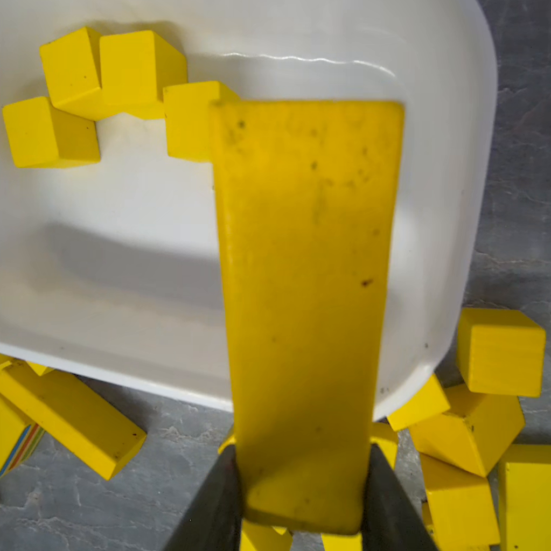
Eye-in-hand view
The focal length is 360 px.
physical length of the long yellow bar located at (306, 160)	8.3 centimeters
